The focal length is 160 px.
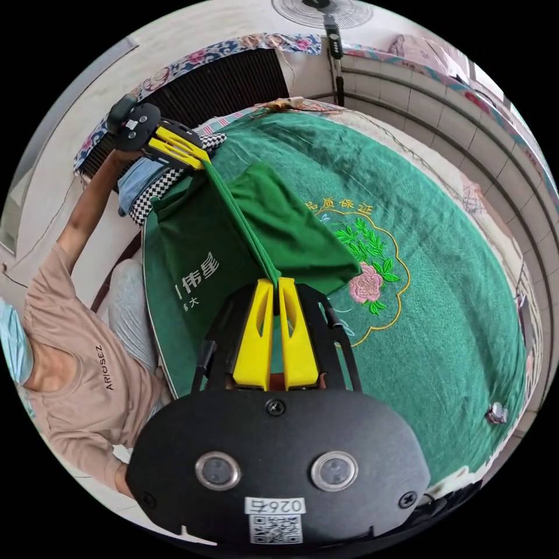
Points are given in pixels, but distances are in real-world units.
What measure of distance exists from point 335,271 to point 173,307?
366 mm

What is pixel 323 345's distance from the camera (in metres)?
0.072

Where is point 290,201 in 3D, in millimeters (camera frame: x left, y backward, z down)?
(-21, -329, -179)

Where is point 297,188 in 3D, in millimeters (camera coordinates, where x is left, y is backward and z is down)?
(-42, -358, -232)

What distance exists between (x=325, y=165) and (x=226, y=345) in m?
0.482

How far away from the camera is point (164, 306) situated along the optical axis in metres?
0.349

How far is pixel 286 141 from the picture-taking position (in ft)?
1.445

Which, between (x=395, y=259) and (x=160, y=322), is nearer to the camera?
(x=395, y=259)

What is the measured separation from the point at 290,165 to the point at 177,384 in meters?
0.630

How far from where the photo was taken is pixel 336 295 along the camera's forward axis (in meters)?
0.272

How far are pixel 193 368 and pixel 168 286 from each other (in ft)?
0.688

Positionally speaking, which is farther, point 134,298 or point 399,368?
point 134,298

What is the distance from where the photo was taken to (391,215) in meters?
0.281

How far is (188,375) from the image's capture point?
28.9 centimetres

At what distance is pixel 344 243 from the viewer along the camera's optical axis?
29.2cm

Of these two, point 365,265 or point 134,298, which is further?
point 134,298

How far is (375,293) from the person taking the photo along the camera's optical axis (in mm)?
254

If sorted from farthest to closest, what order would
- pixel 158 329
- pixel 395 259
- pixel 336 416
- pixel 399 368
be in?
pixel 158 329
pixel 395 259
pixel 399 368
pixel 336 416

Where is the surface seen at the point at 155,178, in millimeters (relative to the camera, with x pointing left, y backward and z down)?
(479, -439, -403)

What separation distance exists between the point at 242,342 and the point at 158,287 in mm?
431

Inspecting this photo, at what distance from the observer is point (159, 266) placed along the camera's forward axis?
15.31 inches

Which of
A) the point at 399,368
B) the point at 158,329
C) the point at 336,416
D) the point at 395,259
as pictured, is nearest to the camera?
the point at 336,416

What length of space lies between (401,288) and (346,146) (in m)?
0.419
